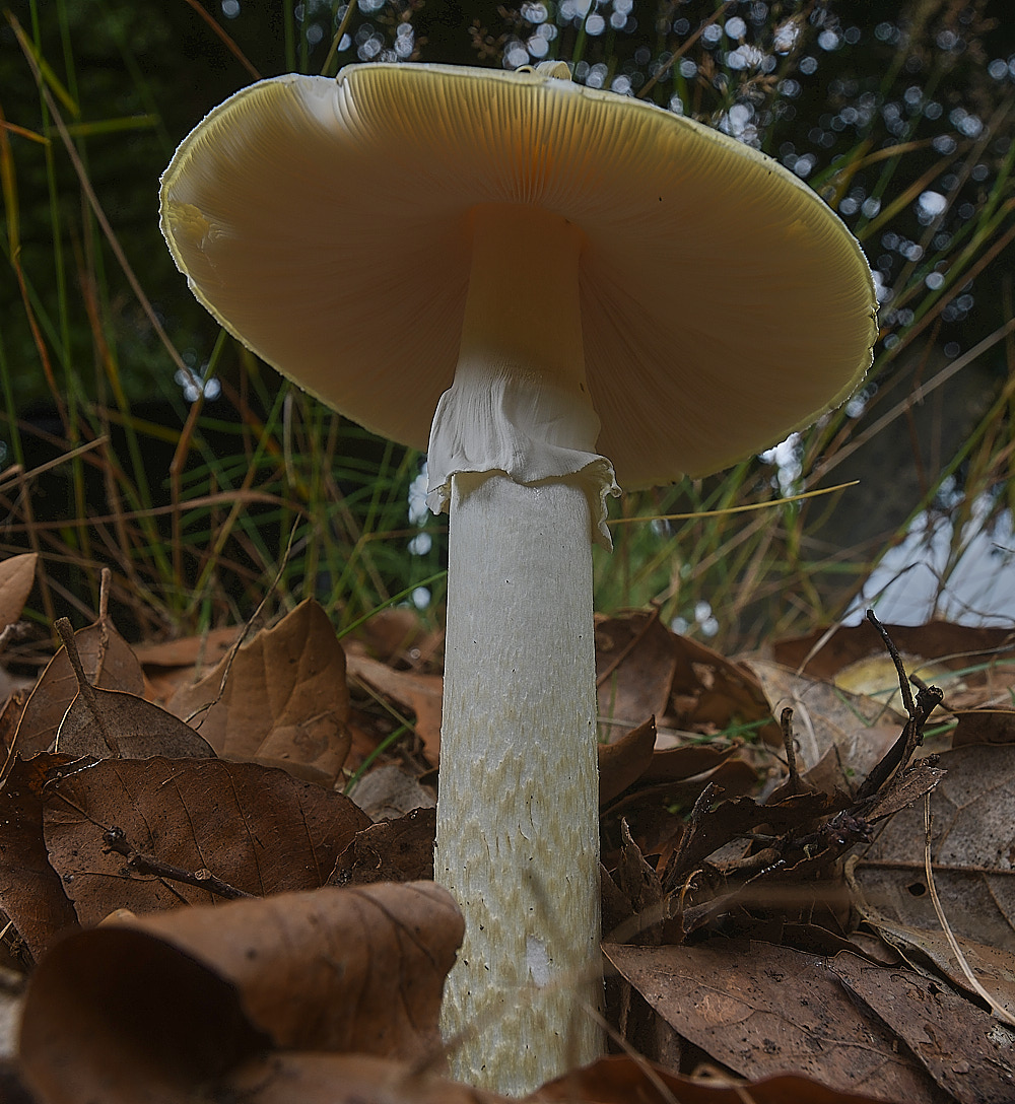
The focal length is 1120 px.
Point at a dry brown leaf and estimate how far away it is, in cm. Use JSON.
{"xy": [191, 831], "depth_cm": 15.7}
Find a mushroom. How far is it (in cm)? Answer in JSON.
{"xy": [525, 418], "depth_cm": 17.1}
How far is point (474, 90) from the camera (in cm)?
13.8
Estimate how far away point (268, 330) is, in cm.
20.7
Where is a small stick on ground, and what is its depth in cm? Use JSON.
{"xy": [167, 870], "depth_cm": 14.3}
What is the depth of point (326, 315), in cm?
20.9
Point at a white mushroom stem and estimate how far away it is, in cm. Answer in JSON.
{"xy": [522, 664], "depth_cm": 16.1}
